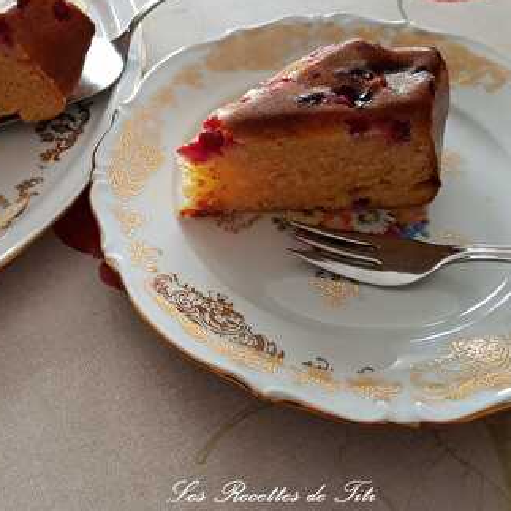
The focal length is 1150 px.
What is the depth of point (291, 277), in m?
0.398
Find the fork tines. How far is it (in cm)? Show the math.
Pixel: (334, 247)
Opposite edges: (293, 236), (382, 261)
Apparent size = sqrt((382 - 293)**2 + (261 - 236)**2) = 92 px
Physical size ~ 3.2 cm
Distance from the camera = focal length * physical size / apparent size = 1150 * 3.2 / 92 = 40.0 cm
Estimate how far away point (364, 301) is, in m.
0.388
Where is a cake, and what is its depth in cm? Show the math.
Pixel: (326, 135)
Opposite edges: (184, 179), (446, 100)
Apparent size = sqrt((446 - 184)**2 + (179 - 100)**2) = 274 px
Physical size ~ 10.0 cm
Distance from the camera = focal length * physical size / apparent size = 1150 * 10.0 / 274 = 42.0 cm
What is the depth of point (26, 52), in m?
0.467
